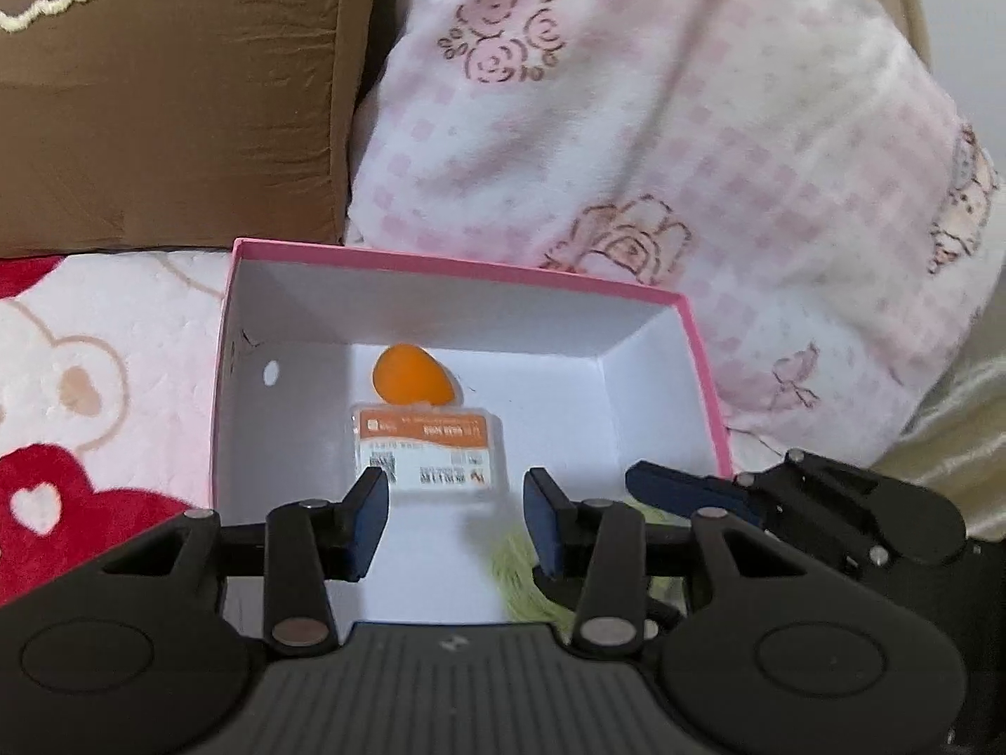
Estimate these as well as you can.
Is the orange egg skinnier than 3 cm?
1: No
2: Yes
1
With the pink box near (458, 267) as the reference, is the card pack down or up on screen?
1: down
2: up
1
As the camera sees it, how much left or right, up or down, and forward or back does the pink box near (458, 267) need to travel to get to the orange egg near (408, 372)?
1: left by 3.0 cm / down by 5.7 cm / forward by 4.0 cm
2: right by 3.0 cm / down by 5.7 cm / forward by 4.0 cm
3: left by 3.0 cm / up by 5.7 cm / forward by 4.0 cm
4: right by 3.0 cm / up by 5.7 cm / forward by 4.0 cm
1
